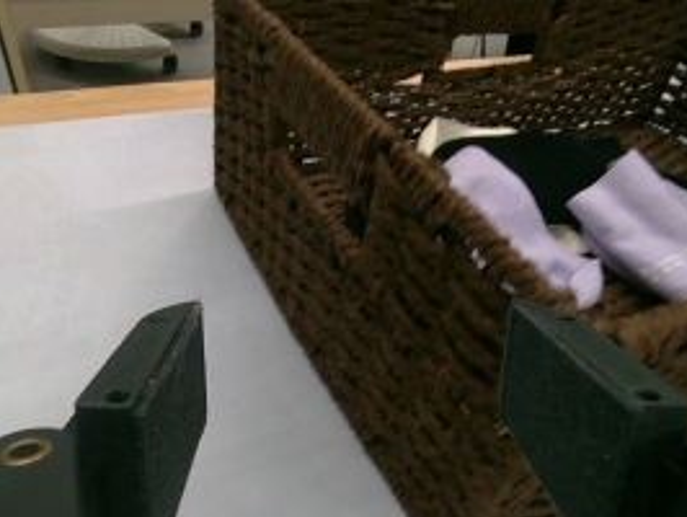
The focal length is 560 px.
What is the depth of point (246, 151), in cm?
28.1
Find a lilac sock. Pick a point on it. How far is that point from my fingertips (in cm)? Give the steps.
Where the fingertips would meet: at (348, 342), depth ≈ 11.2 cm
Lilac sock: at (497, 192), depth ≈ 30.3 cm
Ahead = object depth - fingertip depth = 30.3 - 11.2 = 19.1 cm
Right of the fingertips ≈ 9.9 cm
Down from the fingertips ≈ -7.0 cm
Straight-line distance = sqrt(ahead^2 + right^2 + down^2) = sqrt(19.1^2 + 9.9^2 + (-7.0)^2) = 22.6 cm
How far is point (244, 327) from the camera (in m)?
0.270
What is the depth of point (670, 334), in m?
0.120
